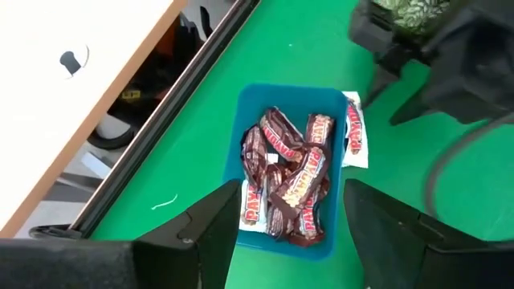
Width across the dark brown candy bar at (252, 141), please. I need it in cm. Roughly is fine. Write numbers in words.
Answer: three centimetres
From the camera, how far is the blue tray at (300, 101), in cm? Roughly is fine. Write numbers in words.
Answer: thirty-two centimetres
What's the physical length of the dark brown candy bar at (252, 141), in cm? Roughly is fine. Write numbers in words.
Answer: eight centimetres
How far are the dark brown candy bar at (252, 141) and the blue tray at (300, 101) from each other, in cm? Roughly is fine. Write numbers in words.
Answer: eight centimetres
